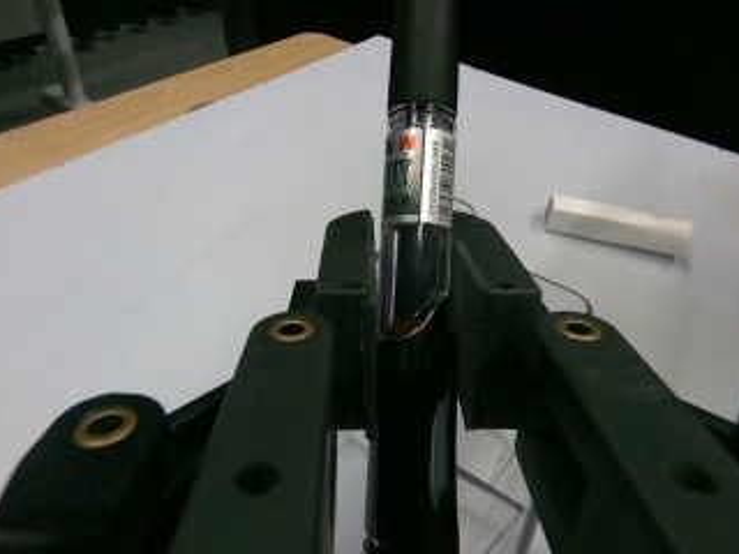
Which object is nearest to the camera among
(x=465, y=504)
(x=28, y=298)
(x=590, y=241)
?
(x=465, y=504)

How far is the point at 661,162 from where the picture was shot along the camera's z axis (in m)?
0.42

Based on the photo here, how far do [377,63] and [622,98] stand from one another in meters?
0.41

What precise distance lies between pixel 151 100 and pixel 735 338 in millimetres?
474

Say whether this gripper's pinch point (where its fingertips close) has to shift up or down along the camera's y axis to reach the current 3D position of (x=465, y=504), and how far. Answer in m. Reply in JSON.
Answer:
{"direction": "down", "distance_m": 0.087}

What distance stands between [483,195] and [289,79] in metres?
0.23

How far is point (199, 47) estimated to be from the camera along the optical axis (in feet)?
6.92

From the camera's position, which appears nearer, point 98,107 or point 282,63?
point 98,107

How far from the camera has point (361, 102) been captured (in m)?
0.45

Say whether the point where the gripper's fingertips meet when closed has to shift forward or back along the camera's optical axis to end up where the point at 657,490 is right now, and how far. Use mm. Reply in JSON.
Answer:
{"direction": "back", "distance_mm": 66}

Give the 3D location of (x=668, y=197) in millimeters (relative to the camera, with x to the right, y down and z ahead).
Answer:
(231, -62, 384)

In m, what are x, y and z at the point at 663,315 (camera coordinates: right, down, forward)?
(0.171, 0.022, 0.289)

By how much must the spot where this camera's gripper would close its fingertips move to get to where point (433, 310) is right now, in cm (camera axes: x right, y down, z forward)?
(0.0, 0.3, -3.3)

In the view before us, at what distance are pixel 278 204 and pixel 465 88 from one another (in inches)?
10.60

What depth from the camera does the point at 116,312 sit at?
24.4 centimetres

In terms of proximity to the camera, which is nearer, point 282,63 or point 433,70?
point 433,70

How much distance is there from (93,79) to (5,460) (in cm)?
198.3

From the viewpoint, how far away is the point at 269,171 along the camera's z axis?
1.149 ft

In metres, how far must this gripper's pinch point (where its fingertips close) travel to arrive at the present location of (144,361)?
0.16

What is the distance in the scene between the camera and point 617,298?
29.5 centimetres

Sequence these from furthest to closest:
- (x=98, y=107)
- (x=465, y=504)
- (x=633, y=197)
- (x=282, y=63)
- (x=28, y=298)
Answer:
(x=282, y=63) > (x=98, y=107) > (x=633, y=197) > (x=28, y=298) > (x=465, y=504)

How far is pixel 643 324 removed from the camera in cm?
28.2

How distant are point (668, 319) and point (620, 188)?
0.14 metres

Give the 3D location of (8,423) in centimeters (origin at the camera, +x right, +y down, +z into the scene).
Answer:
(-14.3, 5.8, 19.7)

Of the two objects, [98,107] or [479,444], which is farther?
[98,107]

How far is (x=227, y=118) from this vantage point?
39.7cm

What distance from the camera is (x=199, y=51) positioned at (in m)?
2.08
